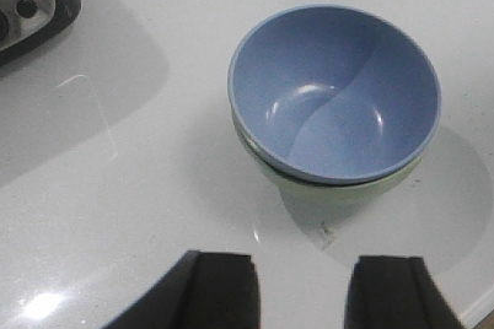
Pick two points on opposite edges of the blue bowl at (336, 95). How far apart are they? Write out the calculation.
Real size ≈ 13.3 cm
Edge pixels: (230, 95), (439, 95)
Apparent size = 439 - 230 = 209 px
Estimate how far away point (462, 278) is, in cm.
37.9
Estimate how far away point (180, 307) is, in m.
0.09
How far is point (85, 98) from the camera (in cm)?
47.2
